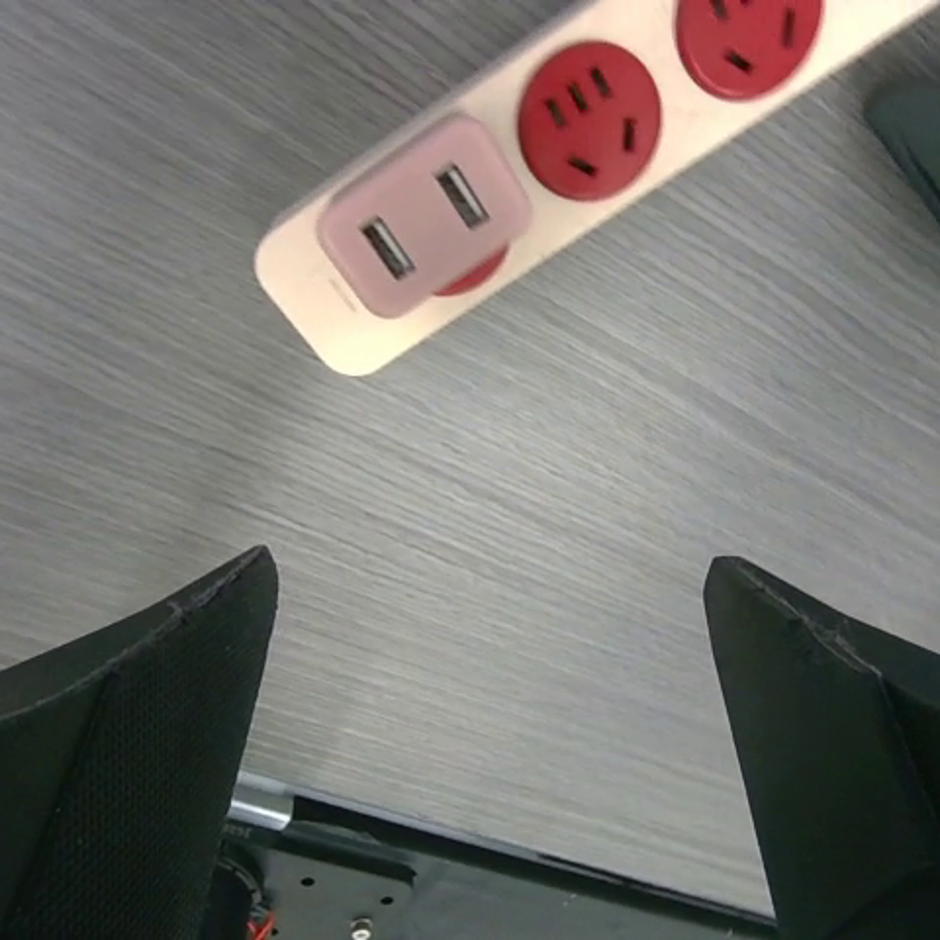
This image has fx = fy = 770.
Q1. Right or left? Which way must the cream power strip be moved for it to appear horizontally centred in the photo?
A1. Left.

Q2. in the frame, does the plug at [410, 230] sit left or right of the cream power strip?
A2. Left.

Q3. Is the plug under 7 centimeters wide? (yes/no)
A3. Yes.

